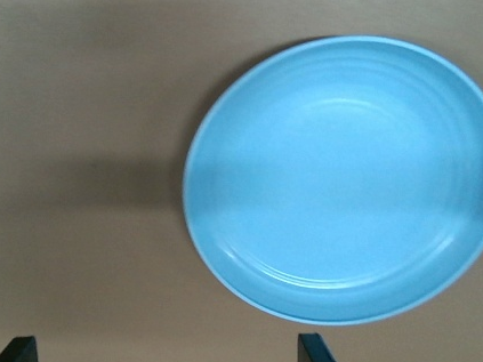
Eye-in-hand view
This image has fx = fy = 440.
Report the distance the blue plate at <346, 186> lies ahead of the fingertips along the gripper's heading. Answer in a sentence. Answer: Counting only the direction the gripper points, the blue plate at <346, 186> is ahead of the jaw tips by 0.135 meters.
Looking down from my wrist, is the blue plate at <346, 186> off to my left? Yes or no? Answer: No.
